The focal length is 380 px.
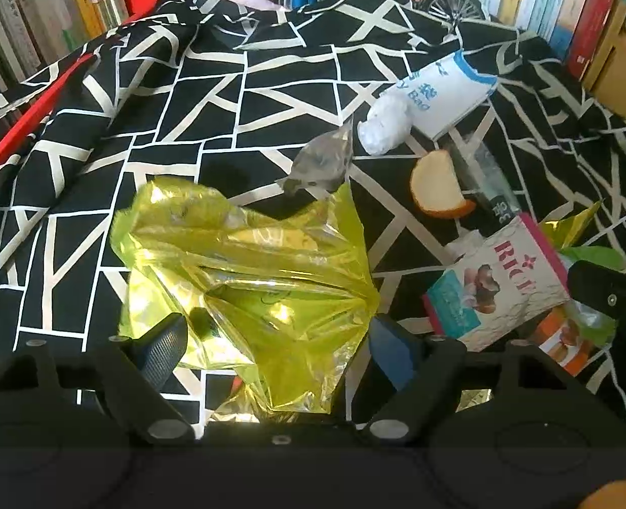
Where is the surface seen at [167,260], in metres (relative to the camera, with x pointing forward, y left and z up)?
(0.171, 0.069, -0.003)

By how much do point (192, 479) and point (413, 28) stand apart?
391 millimetres

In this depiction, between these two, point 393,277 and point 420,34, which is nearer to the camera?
point 393,277

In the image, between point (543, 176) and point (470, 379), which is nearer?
point (470, 379)

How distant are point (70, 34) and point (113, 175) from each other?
25.7 centimetres

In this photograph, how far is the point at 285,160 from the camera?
0.276m

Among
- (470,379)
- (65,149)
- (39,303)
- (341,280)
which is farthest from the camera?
(65,149)

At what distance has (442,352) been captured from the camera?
0.305 ft

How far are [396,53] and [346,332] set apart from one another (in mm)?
301

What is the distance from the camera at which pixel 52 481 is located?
1.56 inches

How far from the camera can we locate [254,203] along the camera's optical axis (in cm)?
25.9

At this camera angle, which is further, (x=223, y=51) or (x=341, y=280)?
(x=223, y=51)

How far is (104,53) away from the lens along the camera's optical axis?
282 mm

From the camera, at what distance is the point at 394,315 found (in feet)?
0.734

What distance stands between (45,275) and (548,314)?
341 millimetres

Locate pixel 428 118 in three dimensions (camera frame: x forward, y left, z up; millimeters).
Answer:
(293, -99, 112)

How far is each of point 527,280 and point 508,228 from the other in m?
0.034

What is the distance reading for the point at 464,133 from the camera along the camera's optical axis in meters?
0.289

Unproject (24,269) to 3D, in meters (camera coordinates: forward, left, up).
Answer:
(0.238, 0.228, -0.017)

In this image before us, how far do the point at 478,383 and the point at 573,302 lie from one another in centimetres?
13.5

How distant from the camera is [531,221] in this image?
0.666 ft

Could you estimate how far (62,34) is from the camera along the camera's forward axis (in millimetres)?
331

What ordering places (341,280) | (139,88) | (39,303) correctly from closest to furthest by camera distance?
(341,280)
(39,303)
(139,88)
